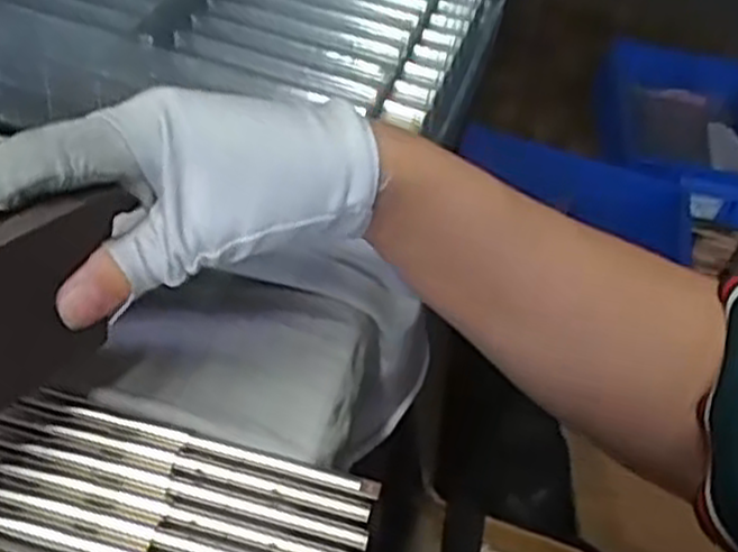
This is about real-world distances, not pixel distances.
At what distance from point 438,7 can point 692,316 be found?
22.7cm

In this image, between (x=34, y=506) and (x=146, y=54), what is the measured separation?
0.675ft

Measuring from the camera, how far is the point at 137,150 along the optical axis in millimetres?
279

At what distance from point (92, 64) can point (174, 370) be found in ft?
0.49

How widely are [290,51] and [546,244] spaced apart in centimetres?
16.0

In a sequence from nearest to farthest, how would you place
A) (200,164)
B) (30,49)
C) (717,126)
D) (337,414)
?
(200,164) < (337,414) < (30,49) < (717,126)

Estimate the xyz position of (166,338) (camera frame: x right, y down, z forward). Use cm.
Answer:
(-8.3, 2.6, 36.3)

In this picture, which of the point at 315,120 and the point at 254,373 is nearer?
the point at 315,120

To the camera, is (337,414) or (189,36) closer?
(337,414)

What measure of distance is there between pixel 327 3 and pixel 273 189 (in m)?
0.19

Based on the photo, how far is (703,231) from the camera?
1587mm

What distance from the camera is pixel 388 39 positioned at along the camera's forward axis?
0.44 m

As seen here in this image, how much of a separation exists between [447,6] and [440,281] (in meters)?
0.21

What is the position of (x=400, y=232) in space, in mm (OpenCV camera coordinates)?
(11, -16, 328)

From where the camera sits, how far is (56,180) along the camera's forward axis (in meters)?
0.26

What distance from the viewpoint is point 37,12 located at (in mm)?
409

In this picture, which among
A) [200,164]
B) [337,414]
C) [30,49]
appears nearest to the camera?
[200,164]

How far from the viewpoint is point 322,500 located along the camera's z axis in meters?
0.32

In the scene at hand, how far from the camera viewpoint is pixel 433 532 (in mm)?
579

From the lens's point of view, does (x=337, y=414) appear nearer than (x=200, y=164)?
No

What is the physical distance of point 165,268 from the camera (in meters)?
0.29

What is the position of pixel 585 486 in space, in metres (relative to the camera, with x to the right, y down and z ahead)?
(0.145, 0.141, 0.616)

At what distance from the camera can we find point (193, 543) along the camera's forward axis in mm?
305
